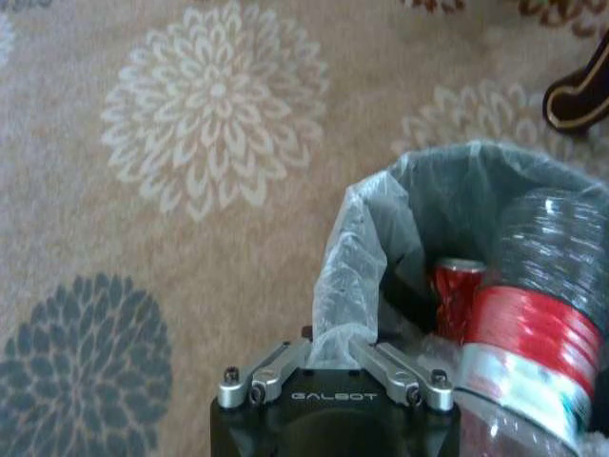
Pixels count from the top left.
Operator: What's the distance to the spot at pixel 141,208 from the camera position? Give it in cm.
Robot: The depth is 54.1 centimetres.
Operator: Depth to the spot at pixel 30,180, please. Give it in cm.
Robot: The spot at pixel 30,180 sits about 56.5 centimetres away.
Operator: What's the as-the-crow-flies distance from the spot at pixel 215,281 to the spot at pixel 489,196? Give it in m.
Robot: Looks like 0.391 metres.
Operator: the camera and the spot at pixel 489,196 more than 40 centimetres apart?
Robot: nope
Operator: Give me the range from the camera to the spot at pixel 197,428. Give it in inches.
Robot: About 16.1 inches.
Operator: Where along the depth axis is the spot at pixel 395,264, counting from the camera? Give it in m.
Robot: Approximately 0.252 metres.
